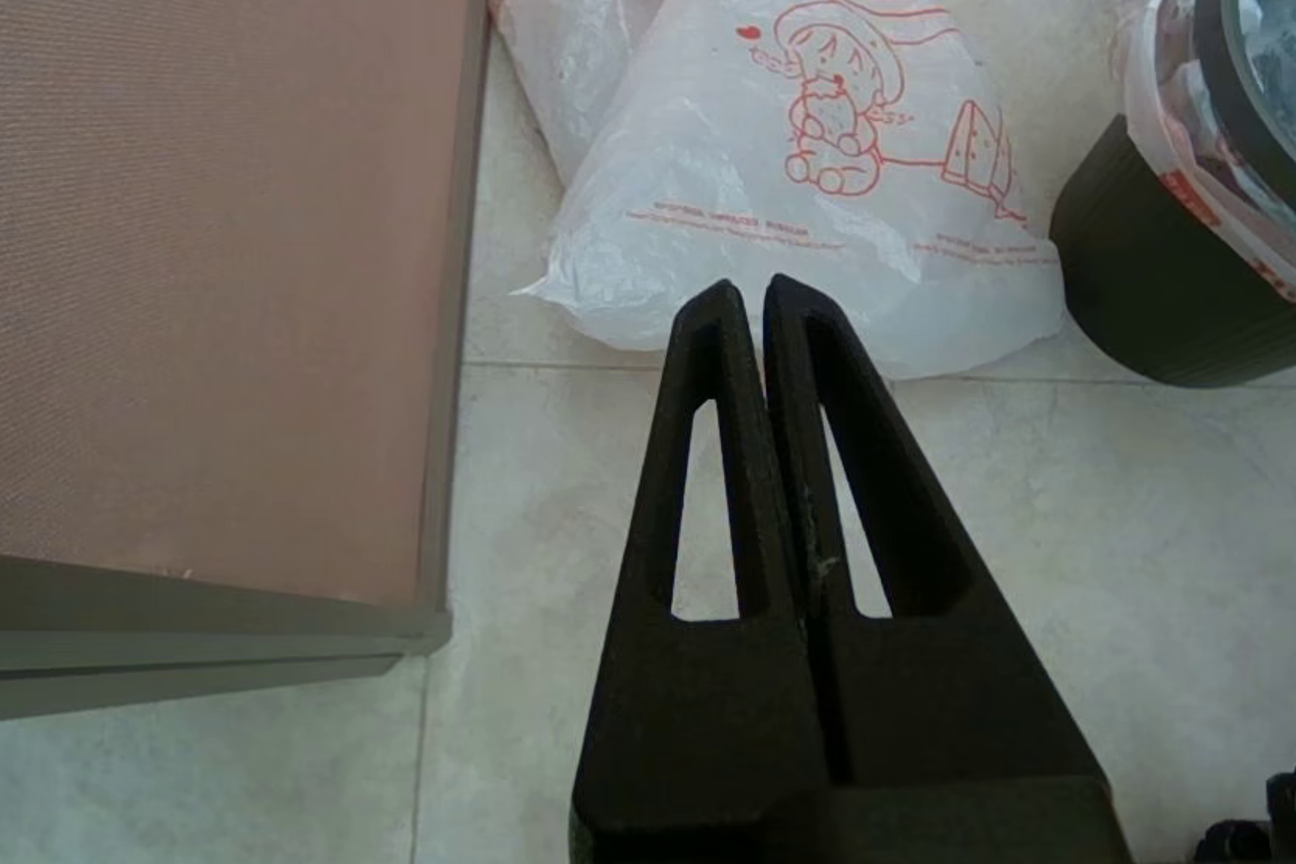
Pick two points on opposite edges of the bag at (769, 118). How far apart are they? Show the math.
Real span ≈ 30.7 cm
Opposite edges: (548, 141), (995, 96)
Apparent span = √((995 - 548)² + (141 - 96)²) = 449 px
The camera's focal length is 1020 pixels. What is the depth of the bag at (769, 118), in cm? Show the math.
Distance from the camera = focal length · real span / apparent span = 1020 · 30.7 / 449 = 69.7 cm
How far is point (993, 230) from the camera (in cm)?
67.4
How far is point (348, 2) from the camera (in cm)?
44.9
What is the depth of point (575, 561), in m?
0.67
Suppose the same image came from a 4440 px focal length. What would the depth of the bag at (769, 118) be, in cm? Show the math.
Distance from the camera = focal length · real span / apparent span = 4440 · 30.7 / 449 = 303.6 cm
